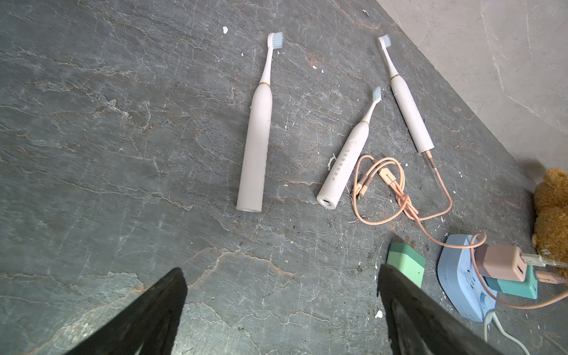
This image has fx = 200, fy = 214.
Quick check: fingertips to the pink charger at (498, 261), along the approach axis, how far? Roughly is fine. Around 5 inches.
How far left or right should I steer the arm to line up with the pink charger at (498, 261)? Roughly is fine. Right 12 inches.
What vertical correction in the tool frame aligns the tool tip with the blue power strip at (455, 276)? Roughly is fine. Down 7 inches.
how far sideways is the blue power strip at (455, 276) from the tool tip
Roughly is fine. Right 10 inches.
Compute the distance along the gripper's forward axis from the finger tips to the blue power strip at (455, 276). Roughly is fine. Around 5 inches.
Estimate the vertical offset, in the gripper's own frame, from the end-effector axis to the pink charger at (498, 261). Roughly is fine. Down 6 inches.
